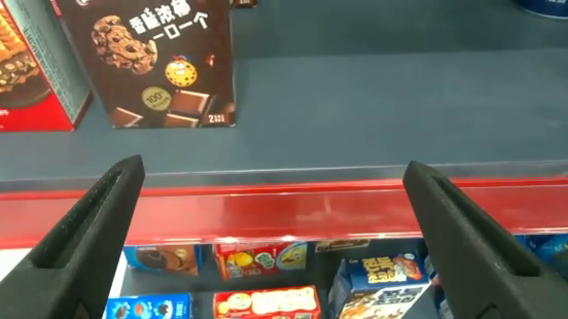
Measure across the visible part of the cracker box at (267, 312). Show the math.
Physical span ≈ 14.2 cm
Opposite edges: (214, 317), (319, 309)
Span in the image = √((319 - 214)² + (317 - 309)²) = 105 px
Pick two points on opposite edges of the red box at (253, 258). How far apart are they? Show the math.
Physical span ≈ 14.2 cm
Opposite edges: (217, 261), (306, 256)
Span in the image = √((306 - 217)² + (261 - 256)²) = 89 px
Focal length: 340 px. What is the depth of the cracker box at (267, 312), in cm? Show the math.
Distance from the camera = focal length × physical span / span in the image = 340 × 14.2 / 105 = 46.0 cm
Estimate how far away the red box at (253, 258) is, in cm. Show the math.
Distance from the camera = focal length × physical span / span in the image = 340 × 14.2 / 89 = 54.2 cm
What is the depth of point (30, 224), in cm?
21.6
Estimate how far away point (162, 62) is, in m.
0.193
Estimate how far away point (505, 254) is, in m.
0.085
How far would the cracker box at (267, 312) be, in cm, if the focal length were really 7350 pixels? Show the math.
Distance from the camera = focal length × physical span / span in the image = 7350 × 14.2 / 105 = 994.0 cm
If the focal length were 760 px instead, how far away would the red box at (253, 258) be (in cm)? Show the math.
Distance from the camera = focal length × physical span / span in the image = 760 × 14.2 / 89 = 121.3 cm
